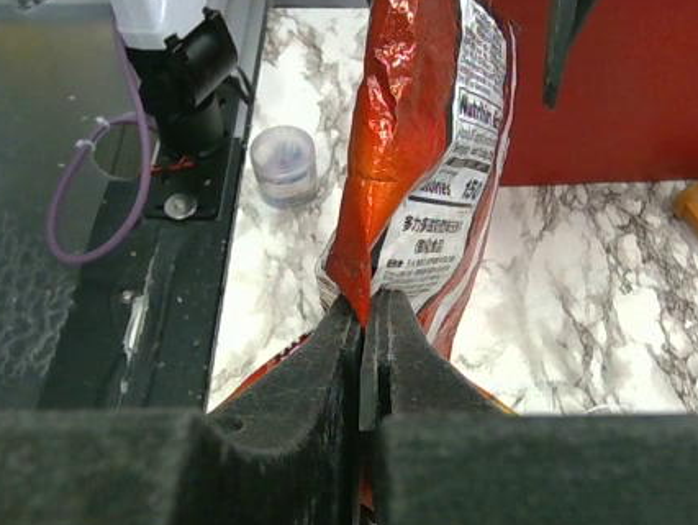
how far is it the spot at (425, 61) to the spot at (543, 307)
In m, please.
0.457 m.

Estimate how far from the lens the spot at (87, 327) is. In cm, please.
55.5 cm.

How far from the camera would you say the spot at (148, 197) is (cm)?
62.5 cm.

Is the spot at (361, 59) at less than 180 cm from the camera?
Yep.

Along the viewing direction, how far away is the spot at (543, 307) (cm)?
54.8 cm.

